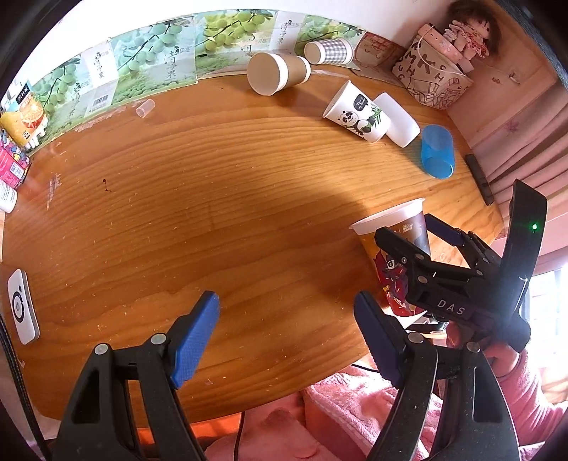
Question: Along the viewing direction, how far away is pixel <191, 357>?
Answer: 72 mm

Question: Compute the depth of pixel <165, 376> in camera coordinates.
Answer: 51 mm

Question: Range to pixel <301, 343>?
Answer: 201 mm

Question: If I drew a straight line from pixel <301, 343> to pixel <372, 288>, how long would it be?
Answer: 104 mm

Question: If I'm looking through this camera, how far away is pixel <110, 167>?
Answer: 198 mm

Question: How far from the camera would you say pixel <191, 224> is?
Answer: 208 mm

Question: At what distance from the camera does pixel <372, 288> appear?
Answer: 236 mm

